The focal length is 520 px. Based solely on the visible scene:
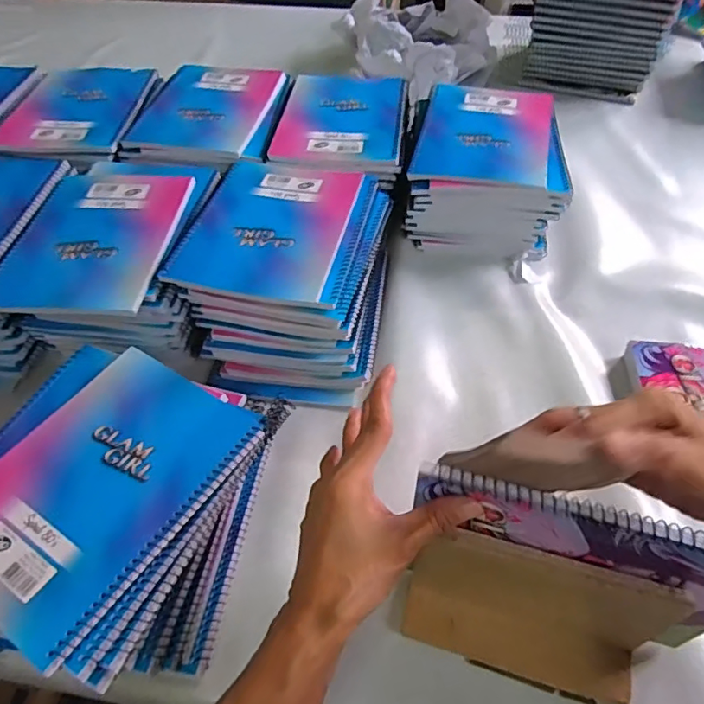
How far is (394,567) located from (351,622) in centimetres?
3.6

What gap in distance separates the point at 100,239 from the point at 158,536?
0.996 feet

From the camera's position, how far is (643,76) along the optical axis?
2.791 feet

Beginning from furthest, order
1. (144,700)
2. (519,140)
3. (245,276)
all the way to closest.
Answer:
1. (519,140)
2. (245,276)
3. (144,700)

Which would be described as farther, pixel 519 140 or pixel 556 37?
pixel 556 37

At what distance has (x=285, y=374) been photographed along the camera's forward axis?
529 mm

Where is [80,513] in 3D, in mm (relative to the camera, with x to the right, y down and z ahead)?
(-186, 111, 359)

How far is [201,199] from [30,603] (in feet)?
1.267

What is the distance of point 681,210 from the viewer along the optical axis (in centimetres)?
69.8

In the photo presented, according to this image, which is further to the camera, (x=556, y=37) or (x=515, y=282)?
(x=556, y=37)

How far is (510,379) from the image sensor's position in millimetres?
531

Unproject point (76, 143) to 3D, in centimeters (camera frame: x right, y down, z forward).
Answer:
(-32.8, -24.9, 62.2)

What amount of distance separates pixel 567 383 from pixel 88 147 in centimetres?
60.2

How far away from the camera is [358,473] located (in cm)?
30.6

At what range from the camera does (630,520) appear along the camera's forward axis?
11.02 inches

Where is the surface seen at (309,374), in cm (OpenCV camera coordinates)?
(-4.3, 2.3, 52.5)

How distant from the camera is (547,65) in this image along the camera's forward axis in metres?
0.885

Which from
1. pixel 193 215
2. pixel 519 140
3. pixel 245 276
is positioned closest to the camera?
pixel 245 276

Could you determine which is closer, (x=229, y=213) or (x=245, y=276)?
(x=245, y=276)

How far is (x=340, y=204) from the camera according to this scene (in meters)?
0.530

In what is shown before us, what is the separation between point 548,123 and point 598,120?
278mm

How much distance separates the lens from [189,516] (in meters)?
0.363

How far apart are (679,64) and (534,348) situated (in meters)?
0.806
